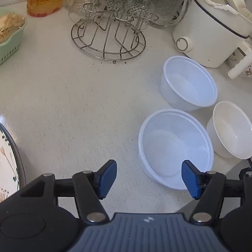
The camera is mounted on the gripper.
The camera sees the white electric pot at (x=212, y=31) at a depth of 32 cm.
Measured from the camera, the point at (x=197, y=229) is 5 cm away.
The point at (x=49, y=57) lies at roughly 30 cm from the camera.
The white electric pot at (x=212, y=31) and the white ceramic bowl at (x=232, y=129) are 22 cm apart.
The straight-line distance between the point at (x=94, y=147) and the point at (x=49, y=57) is 19 cm.
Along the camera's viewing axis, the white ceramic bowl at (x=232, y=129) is 33 cm out.
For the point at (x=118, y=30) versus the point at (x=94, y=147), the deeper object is the point at (x=118, y=30).
